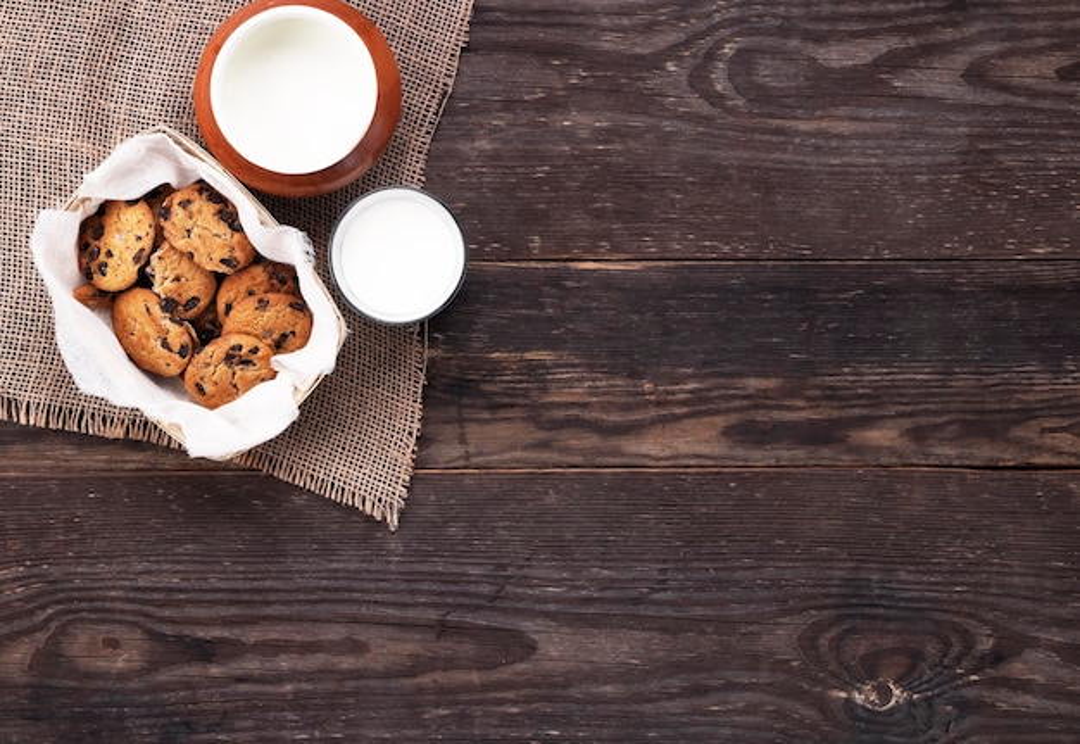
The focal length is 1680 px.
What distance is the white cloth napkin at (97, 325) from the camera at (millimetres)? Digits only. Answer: 967
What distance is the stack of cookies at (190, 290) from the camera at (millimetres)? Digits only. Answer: 967
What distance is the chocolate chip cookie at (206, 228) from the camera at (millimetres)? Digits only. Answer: 958
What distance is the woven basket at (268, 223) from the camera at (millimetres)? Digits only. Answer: 962
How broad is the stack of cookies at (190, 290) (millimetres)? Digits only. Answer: 137
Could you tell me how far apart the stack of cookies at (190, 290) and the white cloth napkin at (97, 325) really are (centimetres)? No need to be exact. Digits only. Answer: 6
